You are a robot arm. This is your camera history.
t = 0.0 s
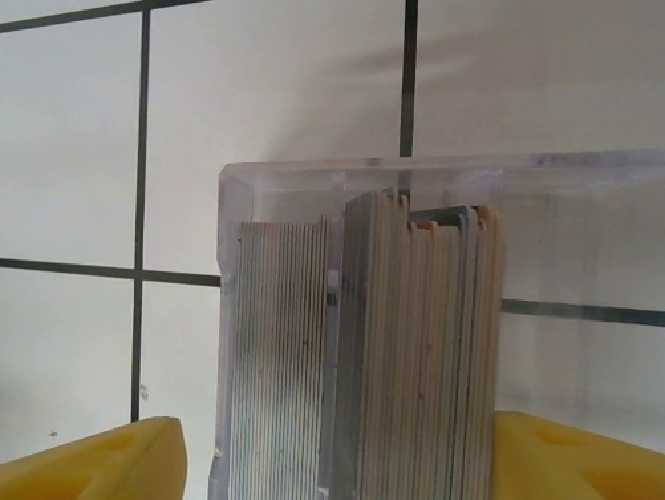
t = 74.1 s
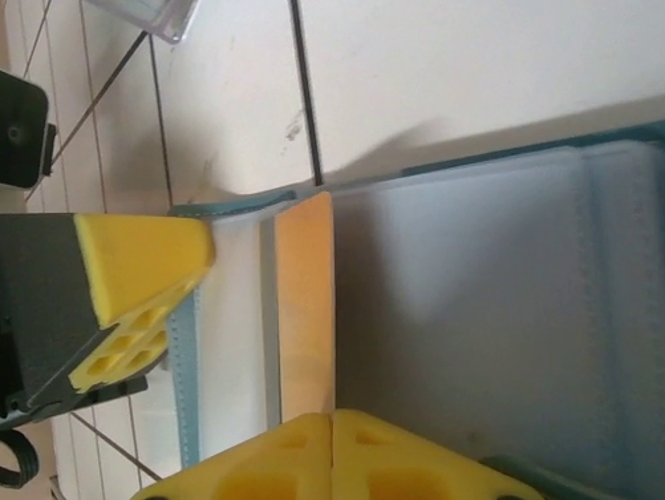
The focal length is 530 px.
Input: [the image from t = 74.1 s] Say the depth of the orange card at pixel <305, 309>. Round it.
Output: 11 cm
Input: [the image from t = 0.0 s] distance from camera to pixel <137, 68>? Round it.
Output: 19 cm
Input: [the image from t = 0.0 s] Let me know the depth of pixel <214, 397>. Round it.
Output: 18 cm
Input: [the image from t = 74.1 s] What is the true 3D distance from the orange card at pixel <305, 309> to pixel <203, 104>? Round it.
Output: 10 cm
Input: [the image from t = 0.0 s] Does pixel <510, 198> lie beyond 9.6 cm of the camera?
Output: yes
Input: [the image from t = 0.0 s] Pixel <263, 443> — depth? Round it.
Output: 11 cm
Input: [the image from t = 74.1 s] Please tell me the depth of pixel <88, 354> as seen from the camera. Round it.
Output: 15 cm
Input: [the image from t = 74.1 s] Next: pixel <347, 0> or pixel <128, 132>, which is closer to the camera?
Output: pixel <347, 0>
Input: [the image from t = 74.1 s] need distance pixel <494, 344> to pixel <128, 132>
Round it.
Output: 21 cm
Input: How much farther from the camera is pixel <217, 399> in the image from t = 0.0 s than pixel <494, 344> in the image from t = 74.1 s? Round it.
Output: 10 cm
